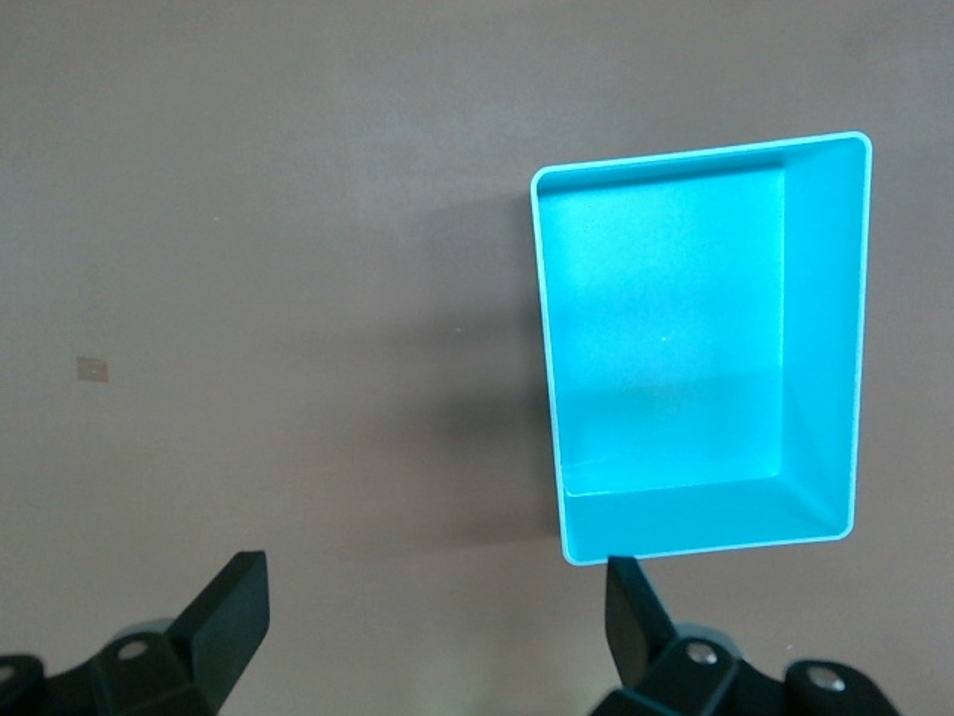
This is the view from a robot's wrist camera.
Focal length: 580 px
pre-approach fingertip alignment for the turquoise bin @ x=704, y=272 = 216 millimetres to the right, 97 millimetres up
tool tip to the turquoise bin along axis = 367 millimetres
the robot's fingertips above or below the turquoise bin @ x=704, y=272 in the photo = below
